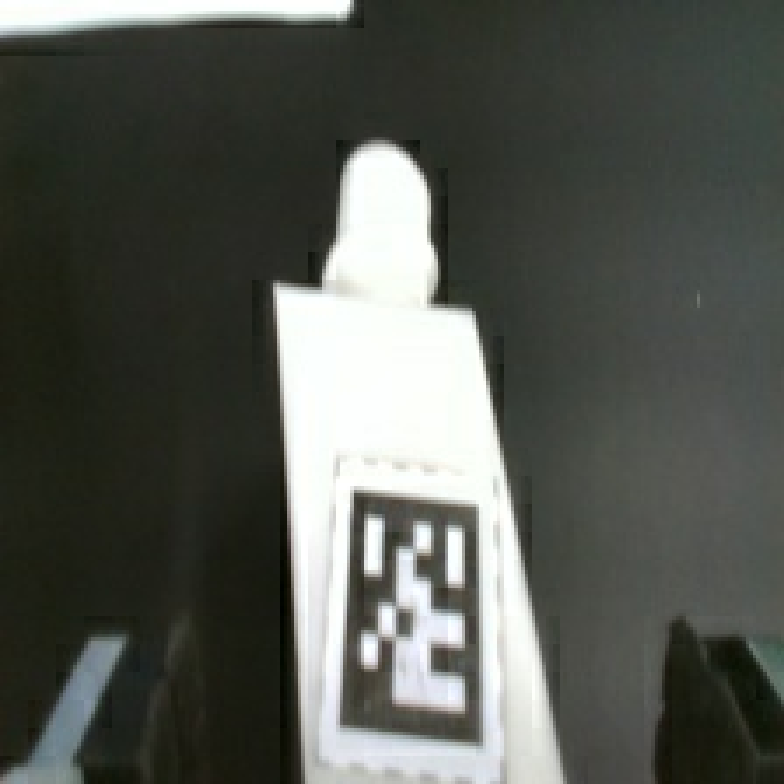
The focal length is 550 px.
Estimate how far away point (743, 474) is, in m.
0.13
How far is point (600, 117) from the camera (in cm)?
16.0
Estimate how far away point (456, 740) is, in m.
0.08
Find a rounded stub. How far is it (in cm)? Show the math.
Pixel: (383, 250)
Opposite edges: (341, 214), (427, 229)
Apparent size = √((427 − 341)² + (229 − 214)²) = 87 px
Real size ≈ 1.8 cm
Distance from the camera = focal length × real size / apparent size = 550 × 1.8 / 87 = 11.4 cm
